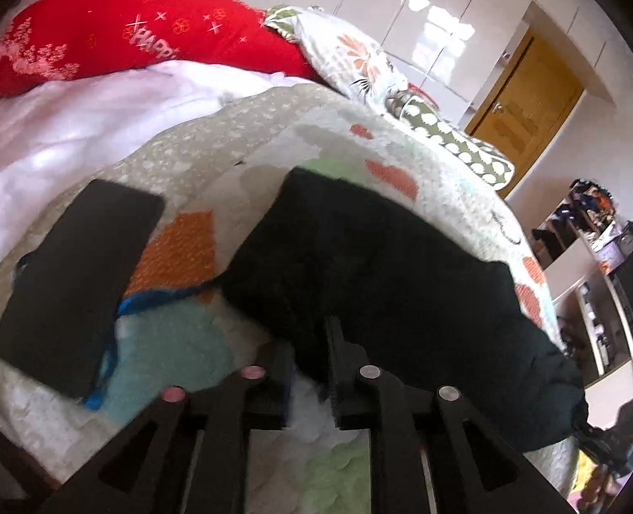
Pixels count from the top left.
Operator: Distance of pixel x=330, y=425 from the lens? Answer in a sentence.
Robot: Pixel x=330, y=425 is at a depth of 120 millimetres.
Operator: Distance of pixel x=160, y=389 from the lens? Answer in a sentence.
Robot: Pixel x=160, y=389 is at a depth of 98 millimetres.
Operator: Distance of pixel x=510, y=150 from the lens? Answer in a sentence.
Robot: Pixel x=510, y=150 is at a depth of 2161 millimetres.
